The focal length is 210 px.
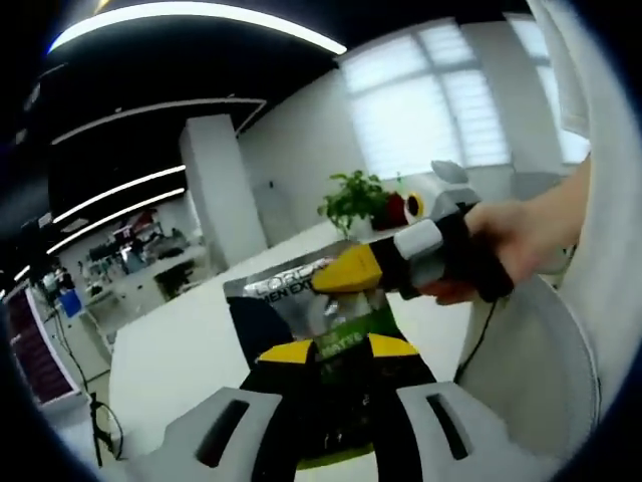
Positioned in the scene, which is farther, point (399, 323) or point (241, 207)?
point (241, 207)

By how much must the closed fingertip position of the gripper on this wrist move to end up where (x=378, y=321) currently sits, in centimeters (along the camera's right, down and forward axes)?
(3.7, 0.3, 0.4)

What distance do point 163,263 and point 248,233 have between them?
1.369 m

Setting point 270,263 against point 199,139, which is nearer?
point 270,263

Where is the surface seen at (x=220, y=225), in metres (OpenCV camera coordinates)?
(-1.474, -0.200, 2.726)

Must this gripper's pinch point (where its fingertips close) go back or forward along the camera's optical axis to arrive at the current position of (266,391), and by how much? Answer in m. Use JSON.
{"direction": "back", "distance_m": 0.067}

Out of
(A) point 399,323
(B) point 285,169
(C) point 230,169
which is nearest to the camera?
(A) point 399,323

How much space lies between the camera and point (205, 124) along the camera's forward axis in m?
2.403

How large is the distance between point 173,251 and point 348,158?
9.028 ft

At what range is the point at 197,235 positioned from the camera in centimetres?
407.3

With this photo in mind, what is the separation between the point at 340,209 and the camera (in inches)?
42.92

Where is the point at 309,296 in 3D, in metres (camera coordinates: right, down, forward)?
(-0.010, 0.035, 0.129)

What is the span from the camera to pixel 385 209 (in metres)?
1.111

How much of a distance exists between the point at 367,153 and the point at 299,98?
1387mm

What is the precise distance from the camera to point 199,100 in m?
2.010

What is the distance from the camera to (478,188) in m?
1.804

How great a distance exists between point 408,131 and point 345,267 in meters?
2.456

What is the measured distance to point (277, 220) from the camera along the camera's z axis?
3.824m

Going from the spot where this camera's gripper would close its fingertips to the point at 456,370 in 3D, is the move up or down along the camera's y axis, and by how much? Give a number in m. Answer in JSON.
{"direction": "down", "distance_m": 0.174}

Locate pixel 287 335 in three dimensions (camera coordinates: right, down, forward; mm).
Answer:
(-23, 59, 120)

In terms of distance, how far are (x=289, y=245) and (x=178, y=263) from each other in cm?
157.1

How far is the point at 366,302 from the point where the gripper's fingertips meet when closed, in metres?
0.032

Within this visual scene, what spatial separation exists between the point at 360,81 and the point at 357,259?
2.795 meters

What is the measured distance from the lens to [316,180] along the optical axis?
9.949 feet

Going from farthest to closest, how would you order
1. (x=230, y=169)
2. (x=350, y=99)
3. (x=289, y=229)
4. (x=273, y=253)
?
(x=289, y=229) > (x=230, y=169) > (x=350, y=99) > (x=273, y=253)

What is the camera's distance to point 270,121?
10.277ft

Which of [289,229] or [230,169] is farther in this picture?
[289,229]
